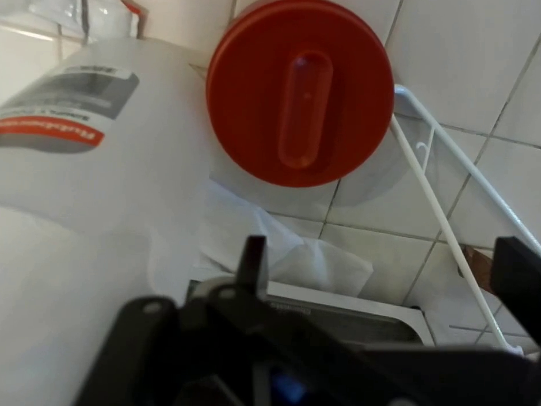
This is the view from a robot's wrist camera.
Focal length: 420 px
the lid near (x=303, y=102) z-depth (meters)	0.25
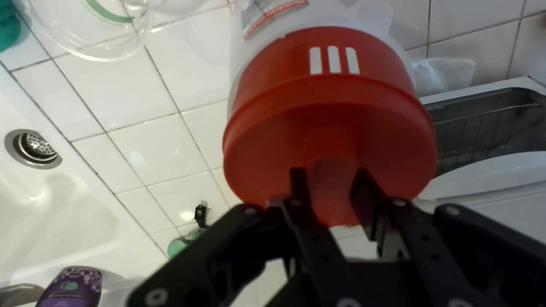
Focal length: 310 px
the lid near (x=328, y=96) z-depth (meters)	0.15
